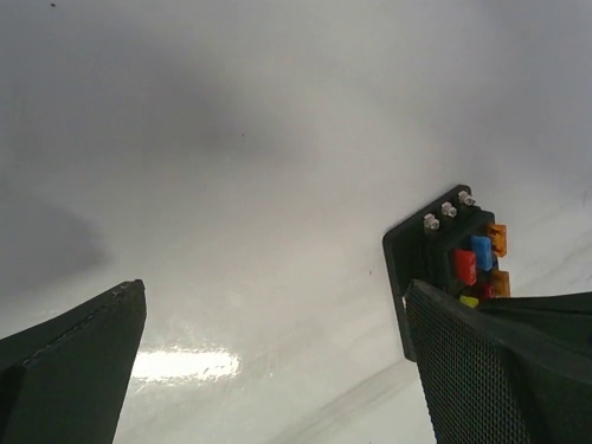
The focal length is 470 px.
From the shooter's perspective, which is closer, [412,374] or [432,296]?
[432,296]

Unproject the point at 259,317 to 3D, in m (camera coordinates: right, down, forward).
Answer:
(-0.016, 0.042, 0.201)

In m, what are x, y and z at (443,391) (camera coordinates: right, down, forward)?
(0.036, 0.042, 0.115)

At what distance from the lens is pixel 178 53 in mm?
159

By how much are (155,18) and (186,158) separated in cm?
4.7

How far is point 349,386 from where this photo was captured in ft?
0.809

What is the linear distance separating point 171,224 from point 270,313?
0.064m

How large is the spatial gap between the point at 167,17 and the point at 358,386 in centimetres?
20.0

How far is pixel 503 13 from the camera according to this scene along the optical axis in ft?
0.861

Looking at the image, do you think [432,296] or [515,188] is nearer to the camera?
[432,296]

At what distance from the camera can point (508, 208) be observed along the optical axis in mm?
307

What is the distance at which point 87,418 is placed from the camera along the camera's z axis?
99mm

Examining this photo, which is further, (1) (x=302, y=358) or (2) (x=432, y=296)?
(1) (x=302, y=358)

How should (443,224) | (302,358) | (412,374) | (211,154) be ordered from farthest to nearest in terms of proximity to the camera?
(412,374) > (443,224) > (302,358) > (211,154)

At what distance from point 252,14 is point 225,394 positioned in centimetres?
15.5

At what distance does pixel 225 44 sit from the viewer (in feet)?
0.553

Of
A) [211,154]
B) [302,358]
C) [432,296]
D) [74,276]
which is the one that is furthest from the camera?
[302,358]

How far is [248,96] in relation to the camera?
17.8 cm

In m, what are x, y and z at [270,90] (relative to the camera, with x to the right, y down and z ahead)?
(-0.010, -0.052, 0.183)

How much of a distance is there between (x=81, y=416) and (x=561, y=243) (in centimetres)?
36.8

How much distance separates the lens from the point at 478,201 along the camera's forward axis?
11.19 inches

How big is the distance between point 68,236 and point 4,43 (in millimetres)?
60

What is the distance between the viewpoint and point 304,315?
217mm
